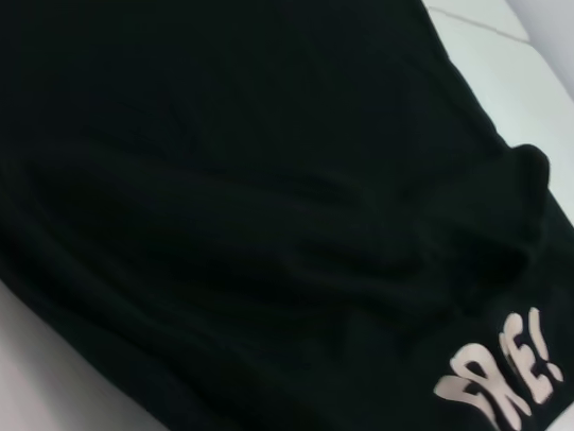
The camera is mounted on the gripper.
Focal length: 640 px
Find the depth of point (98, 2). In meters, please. 0.329 meters
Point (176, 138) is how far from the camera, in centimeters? 31.7 centimeters
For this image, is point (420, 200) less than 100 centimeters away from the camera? yep
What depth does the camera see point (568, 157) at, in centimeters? 74.1 centimeters
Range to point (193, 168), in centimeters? 31.0 centimeters
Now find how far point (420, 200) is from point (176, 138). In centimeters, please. 18.2 centimeters
